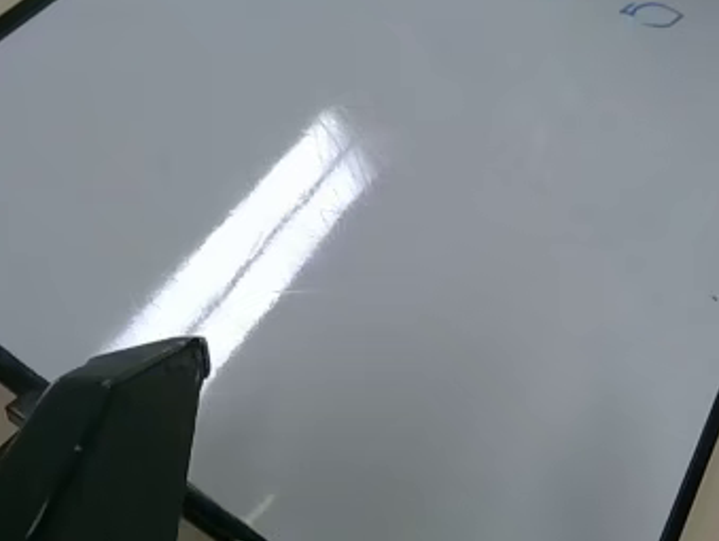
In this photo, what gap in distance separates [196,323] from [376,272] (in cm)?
4.1

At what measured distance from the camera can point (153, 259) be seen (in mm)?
164

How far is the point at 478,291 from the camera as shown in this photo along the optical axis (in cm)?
18.8

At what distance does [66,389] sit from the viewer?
7.9 cm

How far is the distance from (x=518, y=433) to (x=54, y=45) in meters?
0.125

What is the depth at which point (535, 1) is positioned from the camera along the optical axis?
0.237 metres

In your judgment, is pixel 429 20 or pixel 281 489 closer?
pixel 281 489

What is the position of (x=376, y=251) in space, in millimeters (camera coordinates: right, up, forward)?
(4, 4, 183)

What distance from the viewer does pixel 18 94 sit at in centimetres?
16.8

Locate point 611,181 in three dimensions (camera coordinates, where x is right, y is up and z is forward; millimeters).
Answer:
(66, 23, 217)

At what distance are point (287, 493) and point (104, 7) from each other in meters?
0.109

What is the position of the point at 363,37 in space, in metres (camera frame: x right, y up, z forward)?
(0.001, 0.057, 0.207)

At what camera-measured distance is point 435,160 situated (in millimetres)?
200

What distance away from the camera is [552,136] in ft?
0.710

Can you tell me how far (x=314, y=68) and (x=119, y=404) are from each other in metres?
0.133

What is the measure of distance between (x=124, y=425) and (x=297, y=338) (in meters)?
0.090

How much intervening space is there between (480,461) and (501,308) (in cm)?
3.7

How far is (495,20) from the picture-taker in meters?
0.227

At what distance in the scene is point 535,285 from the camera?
0.637 feet
